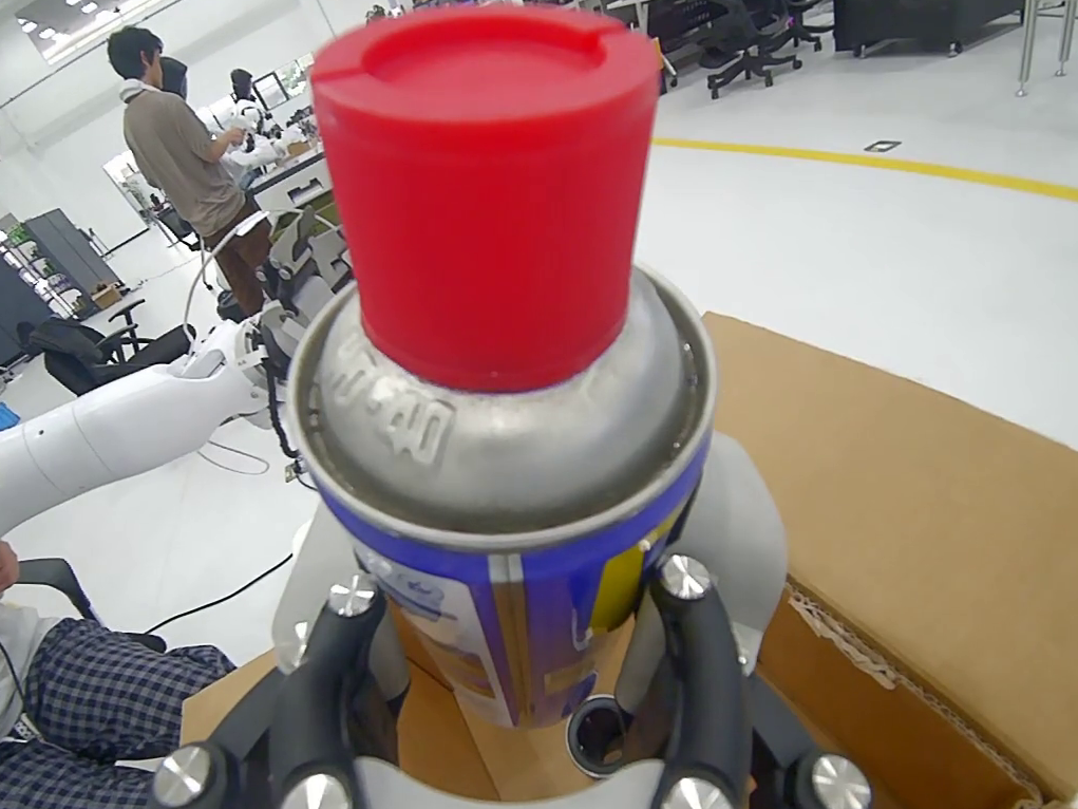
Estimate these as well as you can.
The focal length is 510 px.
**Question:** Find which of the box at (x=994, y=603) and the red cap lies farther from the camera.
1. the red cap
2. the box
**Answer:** 2

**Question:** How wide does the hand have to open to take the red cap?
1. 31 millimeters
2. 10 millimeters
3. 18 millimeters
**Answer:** 1

